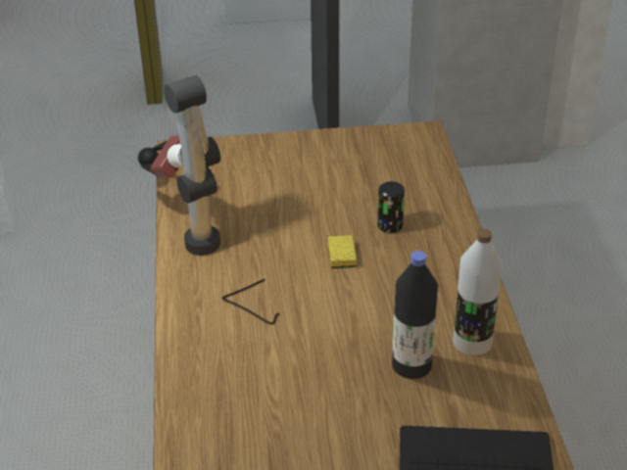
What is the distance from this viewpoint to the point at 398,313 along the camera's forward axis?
223.0 cm

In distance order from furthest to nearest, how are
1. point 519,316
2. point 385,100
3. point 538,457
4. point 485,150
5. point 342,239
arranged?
1. point 385,100
2. point 485,150
3. point 519,316
4. point 342,239
5. point 538,457

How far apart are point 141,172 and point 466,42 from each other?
4.343ft

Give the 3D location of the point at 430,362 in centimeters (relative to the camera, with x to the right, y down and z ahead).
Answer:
(25.4, 27.7, 231.8)

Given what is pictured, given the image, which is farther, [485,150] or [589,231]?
[485,150]

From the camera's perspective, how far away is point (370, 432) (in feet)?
7.226

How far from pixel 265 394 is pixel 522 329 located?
134.5cm

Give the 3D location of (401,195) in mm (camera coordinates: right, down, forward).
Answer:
(218, -99, 2654)

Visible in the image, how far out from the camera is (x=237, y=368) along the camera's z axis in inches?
92.58

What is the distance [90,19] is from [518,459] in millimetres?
3660

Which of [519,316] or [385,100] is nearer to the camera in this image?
[519,316]

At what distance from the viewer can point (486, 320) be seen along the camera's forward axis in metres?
2.314

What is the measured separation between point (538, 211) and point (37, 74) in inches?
89.89

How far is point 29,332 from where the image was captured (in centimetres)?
341.3

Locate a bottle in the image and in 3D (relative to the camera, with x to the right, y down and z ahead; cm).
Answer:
[414, 319], at (21.0, 17.5, 221.1)

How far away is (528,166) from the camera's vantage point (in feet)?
13.462

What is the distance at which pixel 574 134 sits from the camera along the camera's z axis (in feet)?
13.680

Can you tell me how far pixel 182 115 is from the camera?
8.006 ft
